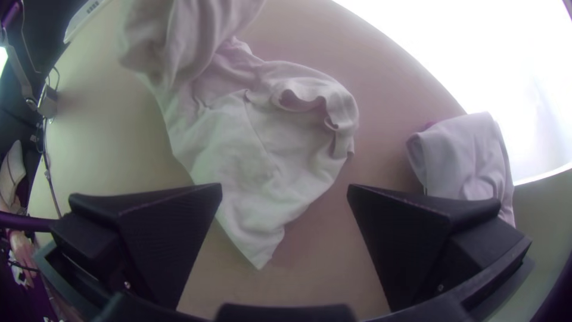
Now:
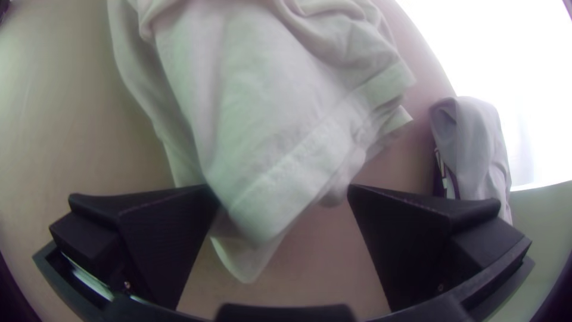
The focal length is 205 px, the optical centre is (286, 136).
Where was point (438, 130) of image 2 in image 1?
[414, 160]
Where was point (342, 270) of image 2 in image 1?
[335, 266]
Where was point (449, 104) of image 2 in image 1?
[417, 139]
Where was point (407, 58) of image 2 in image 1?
[392, 97]
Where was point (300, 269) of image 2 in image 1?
[304, 264]
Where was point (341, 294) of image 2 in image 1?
[336, 284]
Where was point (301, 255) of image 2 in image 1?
[303, 255]
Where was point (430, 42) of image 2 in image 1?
[425, 61]
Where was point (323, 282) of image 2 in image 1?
[321, 274]
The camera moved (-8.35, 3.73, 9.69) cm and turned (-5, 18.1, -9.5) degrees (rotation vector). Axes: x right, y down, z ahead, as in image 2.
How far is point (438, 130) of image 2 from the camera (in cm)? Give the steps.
Match in image 1: (414, 160)
Lens distortion: too large to triangulate
Depth by eye: about 18.0 cm
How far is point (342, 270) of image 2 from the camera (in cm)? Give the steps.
Match in image 1: (335, 266)
Lens distortion: too large to triangulate
Depth by eye: about 13.8 cm
